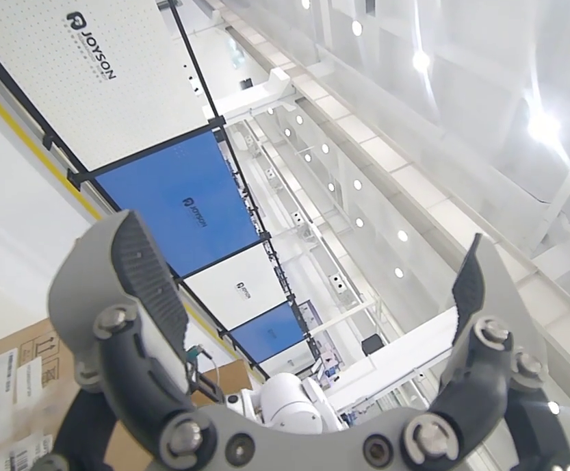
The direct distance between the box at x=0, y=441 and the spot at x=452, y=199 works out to 6.40 meters.
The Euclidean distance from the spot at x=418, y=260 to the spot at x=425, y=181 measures 1.61 meters.
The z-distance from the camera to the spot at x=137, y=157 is 2.56 meters.
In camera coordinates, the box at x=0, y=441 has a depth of 0.32 meters.
